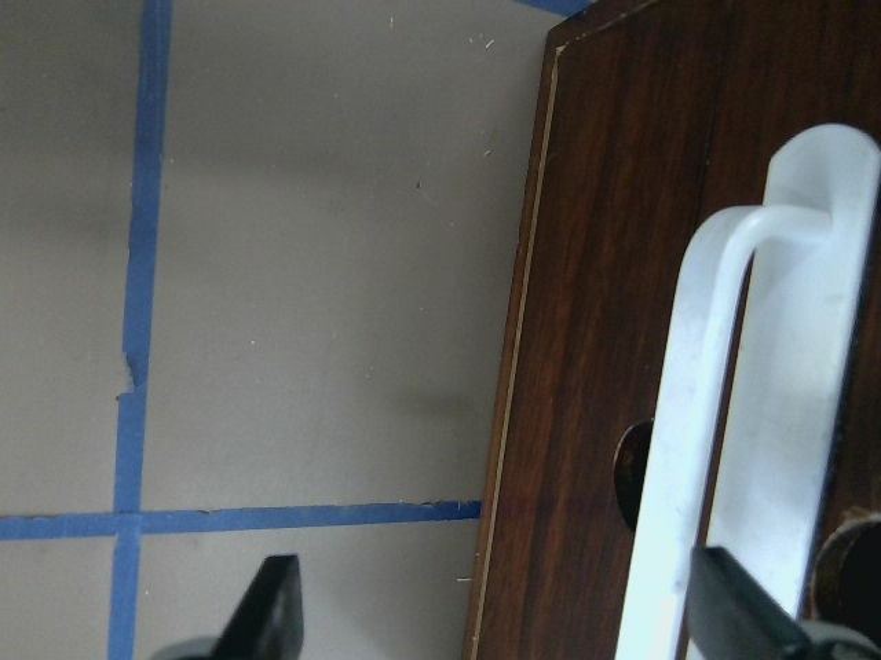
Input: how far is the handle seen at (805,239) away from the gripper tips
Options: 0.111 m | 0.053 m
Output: 0.111 m
